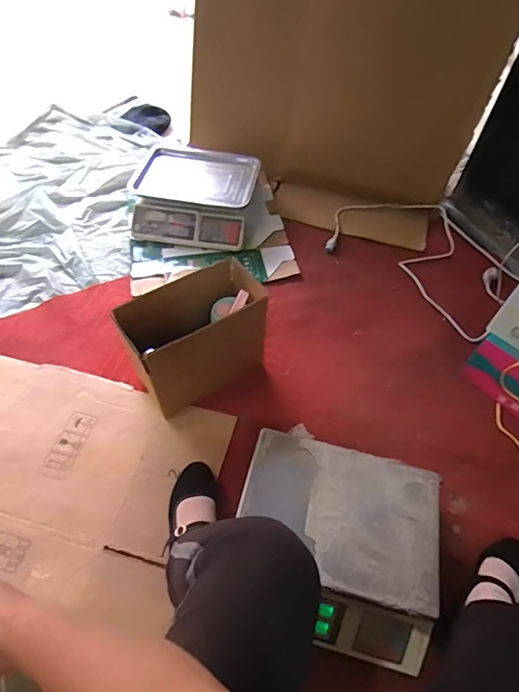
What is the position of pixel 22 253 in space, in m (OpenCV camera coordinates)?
(-0.679, -0.264, 1.193)

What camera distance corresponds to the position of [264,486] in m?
0.727

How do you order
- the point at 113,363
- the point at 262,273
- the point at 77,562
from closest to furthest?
the point at 77,562 < the point at 113,363 < the point at 262,273

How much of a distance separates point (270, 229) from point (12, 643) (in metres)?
1.123

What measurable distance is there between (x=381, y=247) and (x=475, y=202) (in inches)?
14.97

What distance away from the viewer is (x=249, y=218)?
122.3 centimetres

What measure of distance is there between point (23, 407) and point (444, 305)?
1090 mm

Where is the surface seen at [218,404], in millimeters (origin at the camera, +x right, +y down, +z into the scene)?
(-91, 130, 918)

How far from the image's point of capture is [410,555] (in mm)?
674

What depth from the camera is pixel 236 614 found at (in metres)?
0.368

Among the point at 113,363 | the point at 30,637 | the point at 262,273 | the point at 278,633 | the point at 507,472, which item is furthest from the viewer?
the point at 262,273

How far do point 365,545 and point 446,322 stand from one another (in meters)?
0.671

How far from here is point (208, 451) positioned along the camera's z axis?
86.6 centimetres

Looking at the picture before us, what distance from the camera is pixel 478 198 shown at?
135.1 centimetres

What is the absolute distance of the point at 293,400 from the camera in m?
0.927

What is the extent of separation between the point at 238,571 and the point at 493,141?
55.31 inches

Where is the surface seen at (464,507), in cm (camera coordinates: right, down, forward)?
(40.7, 32.1, 82.8)

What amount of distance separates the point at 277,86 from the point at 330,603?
1421 mm

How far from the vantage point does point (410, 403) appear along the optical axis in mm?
962

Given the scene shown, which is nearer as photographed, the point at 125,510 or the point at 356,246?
the point at 125,510

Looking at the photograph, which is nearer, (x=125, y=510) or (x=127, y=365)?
(x=125, y=510)

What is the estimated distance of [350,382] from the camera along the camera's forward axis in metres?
0.998

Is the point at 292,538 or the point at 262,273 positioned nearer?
the point at 292,538
